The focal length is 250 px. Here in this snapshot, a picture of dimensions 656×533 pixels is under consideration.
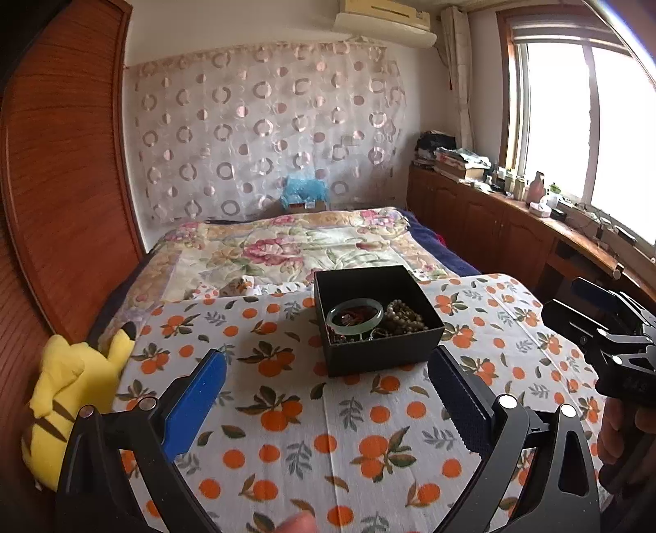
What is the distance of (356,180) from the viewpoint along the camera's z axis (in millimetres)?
2045

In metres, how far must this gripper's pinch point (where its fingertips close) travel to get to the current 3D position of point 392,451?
0.150

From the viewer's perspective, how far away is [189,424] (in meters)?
0.070

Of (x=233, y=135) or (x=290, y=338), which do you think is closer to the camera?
(x=290, y=338)

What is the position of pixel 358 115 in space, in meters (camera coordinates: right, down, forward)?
(0.253, -1.343, 1.741)

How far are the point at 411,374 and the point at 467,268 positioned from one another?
90.8cm

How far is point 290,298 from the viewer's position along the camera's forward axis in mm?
373

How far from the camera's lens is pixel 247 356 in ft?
0.925

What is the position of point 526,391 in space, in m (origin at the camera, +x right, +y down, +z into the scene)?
(0.249, 0.141, 0.219)

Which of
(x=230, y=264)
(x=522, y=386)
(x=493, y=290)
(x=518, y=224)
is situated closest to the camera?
(x=522, y=386)

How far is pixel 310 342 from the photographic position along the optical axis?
0.998 feet

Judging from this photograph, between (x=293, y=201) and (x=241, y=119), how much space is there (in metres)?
0.811

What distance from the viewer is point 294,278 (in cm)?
92.0

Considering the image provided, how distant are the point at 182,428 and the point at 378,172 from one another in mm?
2257

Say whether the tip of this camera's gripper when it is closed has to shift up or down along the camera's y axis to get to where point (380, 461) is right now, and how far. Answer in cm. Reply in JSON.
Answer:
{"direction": "down", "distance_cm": 13.0}

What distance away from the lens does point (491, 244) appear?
1.351 m

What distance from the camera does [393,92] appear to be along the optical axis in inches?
65.61

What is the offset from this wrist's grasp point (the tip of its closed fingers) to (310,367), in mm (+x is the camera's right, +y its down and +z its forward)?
(-20, 65, 142)

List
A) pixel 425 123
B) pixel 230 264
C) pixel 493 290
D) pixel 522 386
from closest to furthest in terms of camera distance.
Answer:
pixel 522 386 < pixel 493 290 < pixel 230 264 < pixel 425 123

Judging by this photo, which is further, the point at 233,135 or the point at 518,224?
the point at 233,135

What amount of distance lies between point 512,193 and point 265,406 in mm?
1890

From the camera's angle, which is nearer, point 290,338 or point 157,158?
point 290,338

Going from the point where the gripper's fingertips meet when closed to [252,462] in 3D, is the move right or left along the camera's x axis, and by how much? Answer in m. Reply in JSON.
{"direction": "left", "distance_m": 0.068}

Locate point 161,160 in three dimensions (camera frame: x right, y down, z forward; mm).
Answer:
(-1349, -958, 1554)

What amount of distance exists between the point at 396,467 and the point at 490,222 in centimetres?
158.8

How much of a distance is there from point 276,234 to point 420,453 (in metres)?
1.202

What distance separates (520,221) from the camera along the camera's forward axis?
108.9 cm
